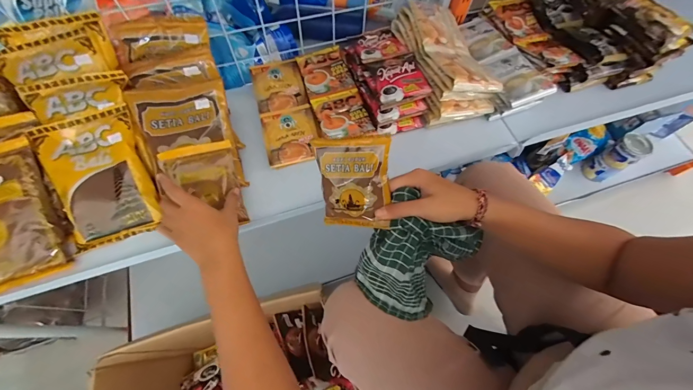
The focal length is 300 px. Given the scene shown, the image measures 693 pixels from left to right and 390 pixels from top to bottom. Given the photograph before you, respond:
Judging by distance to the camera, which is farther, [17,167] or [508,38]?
[508,38]

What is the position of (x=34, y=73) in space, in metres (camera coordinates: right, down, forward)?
(-0.424, -0.165, 0.406)

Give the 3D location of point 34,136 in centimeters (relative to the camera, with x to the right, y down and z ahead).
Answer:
(-42.2, -7.9, 40.5)

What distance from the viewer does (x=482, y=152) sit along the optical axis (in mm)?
601

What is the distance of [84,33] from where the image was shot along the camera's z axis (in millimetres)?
410

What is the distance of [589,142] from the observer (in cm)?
85.5

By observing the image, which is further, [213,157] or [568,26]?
[568,26]

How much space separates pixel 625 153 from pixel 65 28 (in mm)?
1189

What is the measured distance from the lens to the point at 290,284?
0.881 m

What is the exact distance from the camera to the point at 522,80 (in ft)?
1.663

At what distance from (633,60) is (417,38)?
0.390 metres

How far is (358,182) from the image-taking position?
343mm

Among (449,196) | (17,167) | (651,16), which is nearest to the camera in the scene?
(449,196)

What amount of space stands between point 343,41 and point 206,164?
0.343 meters

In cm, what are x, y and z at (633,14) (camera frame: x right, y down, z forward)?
(48.6, -30.5, 50.6)

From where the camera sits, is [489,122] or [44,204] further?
[489,122]

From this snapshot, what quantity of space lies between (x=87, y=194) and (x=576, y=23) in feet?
2.824

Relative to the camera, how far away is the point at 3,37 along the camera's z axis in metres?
0.393

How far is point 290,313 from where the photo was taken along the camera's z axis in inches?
25.74

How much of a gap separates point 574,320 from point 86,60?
0.800 meters

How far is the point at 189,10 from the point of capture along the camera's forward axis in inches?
21.71

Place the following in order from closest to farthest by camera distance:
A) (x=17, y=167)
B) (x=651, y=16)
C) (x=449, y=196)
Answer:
1. (x=449, y=196)
2. (x=17, y=167)
3. (x=651, y=16)

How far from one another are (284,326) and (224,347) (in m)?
0.362
